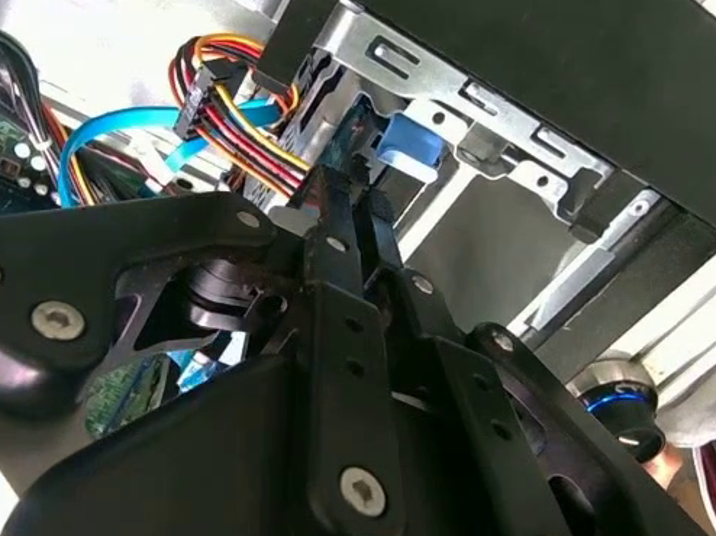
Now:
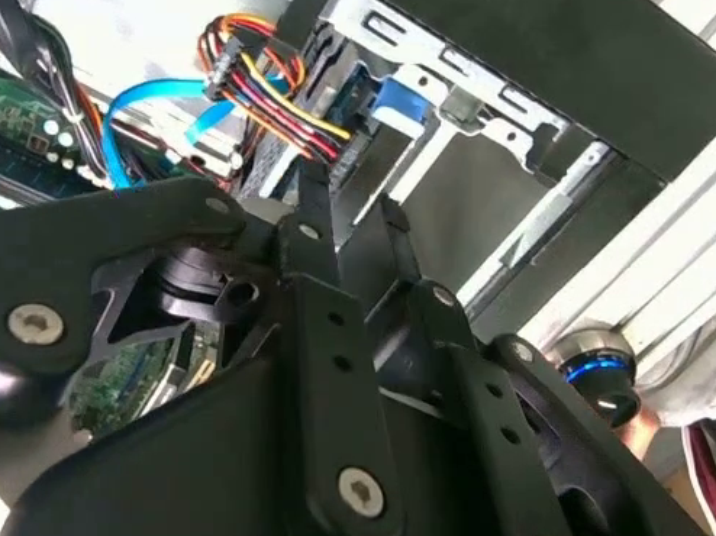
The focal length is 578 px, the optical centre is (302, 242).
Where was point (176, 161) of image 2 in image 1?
[157, 190]
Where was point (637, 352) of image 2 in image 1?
[657, 383]
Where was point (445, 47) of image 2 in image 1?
[467, 80]
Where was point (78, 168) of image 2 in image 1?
[53, 195]
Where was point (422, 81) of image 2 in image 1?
[437, 118]
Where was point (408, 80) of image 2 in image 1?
[420, 116]
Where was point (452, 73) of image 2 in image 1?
[475, 110]
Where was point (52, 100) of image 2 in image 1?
[17, 125]
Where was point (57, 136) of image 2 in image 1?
[29, 160]
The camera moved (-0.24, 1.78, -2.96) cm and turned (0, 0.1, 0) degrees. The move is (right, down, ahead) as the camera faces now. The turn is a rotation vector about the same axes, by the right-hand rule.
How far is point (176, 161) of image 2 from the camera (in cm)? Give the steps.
Match in image 1: (157, 190)
Lens distortion: small
Corrected for the turn = (157, 190) rotated by (0, -0.1, 0) degrees = (156, 190)
Disparity in y = 190 - 161 = 29 px
Pixels from centre = 190 - 242 = -52 px
Depth = (focal length × move down - pixels from centre × move ahead) / disparity = (578 × 1.78 - (-52) × (-2.96)) / 29 = (1028.84 - 153.92) / 29 = 874.92 / 29 = 30.2 cm
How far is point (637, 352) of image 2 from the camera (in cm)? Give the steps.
Match in image 1: (657, 383)
Lens distortion: small
Corrected for the turn = (657, 383) rotated by (0, -0.1, 0) degrees = (656, 383)
Disparity in y = 383 - 352 = 31 px
Pixels from centre = 383 - 242 = 141 px
Depth = (focal length × move down - pixels from centre × move ahead) / disparity = (578 × 1.78 - 141 × (-2.96)) / 31 = (1028.84 - (-417.36)) / 31 = 1446.2 / 31 = 46.7 cm
